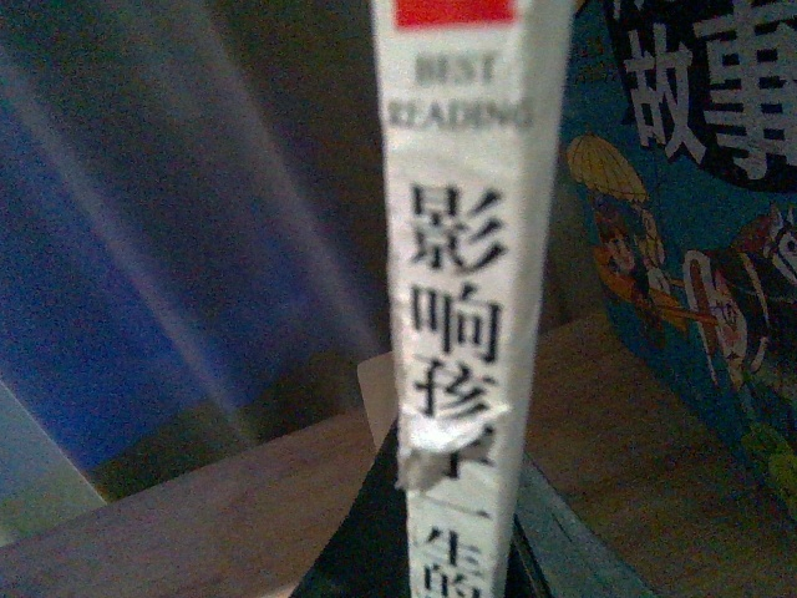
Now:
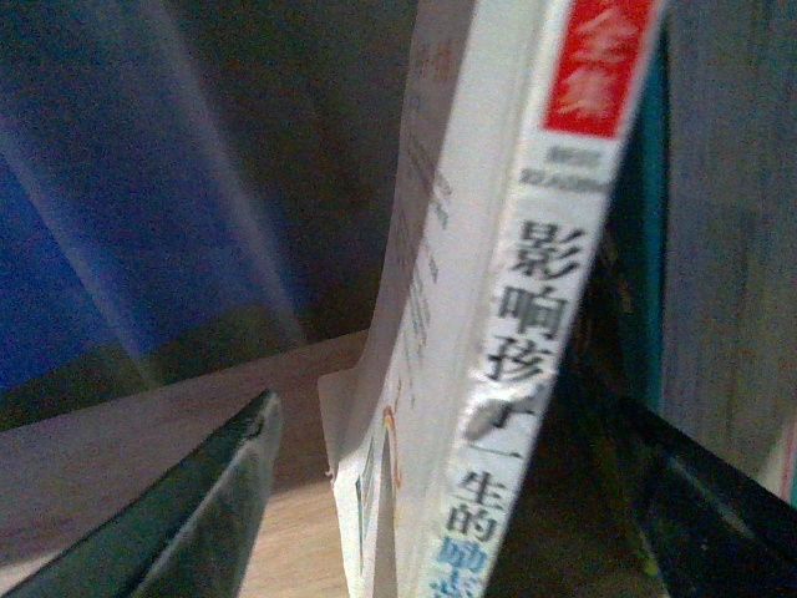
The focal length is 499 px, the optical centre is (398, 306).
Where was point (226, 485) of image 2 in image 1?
on the gripper
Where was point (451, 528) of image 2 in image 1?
moved
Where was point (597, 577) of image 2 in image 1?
out of view
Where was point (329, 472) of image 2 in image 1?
hidden
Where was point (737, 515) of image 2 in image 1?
on the gripper
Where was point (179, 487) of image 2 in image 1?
on the gripper
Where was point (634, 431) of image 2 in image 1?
on the gripper
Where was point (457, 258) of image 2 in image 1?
moved
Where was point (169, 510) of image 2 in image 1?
on the gripper
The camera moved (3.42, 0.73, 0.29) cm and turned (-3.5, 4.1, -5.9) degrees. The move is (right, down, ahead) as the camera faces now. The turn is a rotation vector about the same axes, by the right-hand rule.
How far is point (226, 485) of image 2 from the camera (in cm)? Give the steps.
Same point in image 1: it moves with the camera, so can't triangulate
Depth by eye: about 7.5 cm
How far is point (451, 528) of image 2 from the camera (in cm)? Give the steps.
Same point in image 1: it moved, so can't triangulate
Depth by eye: about 6.9 cm
